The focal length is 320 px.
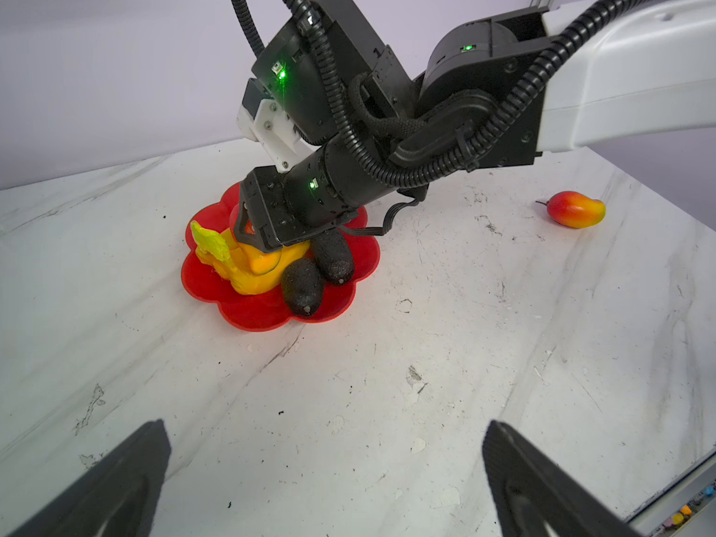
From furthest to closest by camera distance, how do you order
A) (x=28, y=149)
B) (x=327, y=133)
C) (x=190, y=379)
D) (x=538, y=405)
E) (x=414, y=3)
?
(x=414, y=3), (x=28, y=149), (x=538, y=405), (x=190, y=379), (x=327, y=133)

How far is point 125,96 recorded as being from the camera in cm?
49.9

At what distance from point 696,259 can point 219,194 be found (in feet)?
2.484

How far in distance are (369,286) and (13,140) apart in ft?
2.012

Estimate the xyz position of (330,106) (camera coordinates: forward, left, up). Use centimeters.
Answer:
(19.5, 1.8, 9.4)

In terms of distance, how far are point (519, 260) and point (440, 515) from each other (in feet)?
1.111

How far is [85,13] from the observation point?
1.356 feet

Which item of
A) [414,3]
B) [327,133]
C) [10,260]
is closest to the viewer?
[327,133]

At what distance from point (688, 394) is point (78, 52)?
90.9 centimetres

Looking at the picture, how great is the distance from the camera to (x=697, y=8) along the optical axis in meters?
0.143

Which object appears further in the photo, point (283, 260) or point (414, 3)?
point (414, 3)

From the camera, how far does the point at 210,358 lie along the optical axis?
0.362 meters

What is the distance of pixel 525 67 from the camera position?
156 mm

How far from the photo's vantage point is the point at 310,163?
250 millimetres

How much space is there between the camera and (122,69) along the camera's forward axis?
47.4 cm

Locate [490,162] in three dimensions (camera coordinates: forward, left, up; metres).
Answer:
(0.190, -0.074, 0.057)

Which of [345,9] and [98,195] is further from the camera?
[98,195]

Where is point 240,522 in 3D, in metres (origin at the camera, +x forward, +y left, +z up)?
(0.282, 0.106, -0.212)

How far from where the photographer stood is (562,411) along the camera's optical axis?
376 mm

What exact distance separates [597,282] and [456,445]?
1.051 ft

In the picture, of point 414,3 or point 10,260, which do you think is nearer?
point 10,260

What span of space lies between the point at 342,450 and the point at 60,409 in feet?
0.980

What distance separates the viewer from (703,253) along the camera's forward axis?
548 mm
